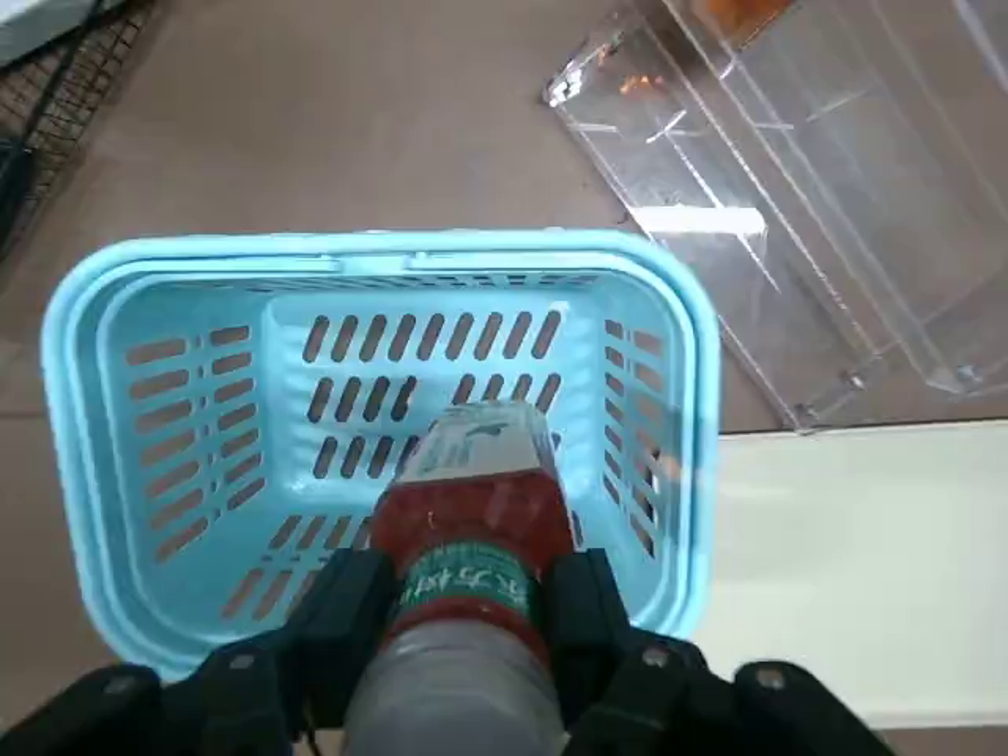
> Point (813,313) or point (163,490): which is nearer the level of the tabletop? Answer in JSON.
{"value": "point (813,313)"}
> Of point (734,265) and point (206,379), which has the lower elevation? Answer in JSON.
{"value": "point (734,265)"}
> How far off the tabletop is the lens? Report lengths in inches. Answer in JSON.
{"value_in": 18.2}
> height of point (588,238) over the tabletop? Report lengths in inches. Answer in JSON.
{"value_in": 7.2}
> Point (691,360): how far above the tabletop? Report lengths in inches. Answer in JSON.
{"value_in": 7.0}
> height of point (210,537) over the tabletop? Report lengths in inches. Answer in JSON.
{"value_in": 4.0}
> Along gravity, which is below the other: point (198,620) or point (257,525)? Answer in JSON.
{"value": "point (257,525)"}
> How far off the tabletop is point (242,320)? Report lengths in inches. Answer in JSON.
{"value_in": 1.3}
